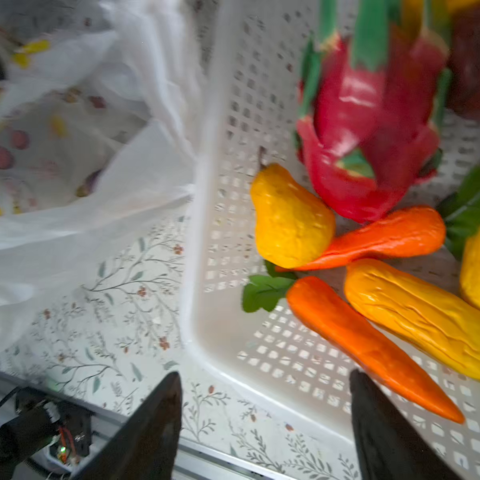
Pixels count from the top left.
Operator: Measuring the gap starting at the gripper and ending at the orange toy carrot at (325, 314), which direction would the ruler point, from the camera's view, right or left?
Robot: right
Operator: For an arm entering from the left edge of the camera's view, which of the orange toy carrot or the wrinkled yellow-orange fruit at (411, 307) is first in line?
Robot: the orange toy carrot
